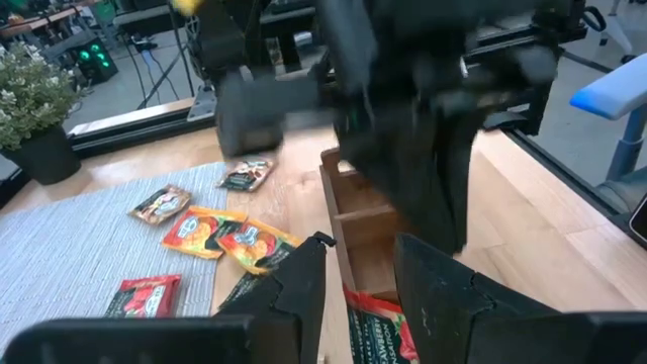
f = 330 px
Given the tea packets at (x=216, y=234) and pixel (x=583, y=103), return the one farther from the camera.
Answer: Pixel (x=583, y=103)
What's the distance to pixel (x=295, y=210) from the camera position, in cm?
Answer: 36.7 centimeters
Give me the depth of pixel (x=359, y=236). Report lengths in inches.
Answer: 11.2 inches
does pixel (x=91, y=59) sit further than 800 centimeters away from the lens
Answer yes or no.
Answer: No
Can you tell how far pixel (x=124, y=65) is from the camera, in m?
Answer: 4.201 meters
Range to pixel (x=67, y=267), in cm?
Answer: 36.3 centimeters
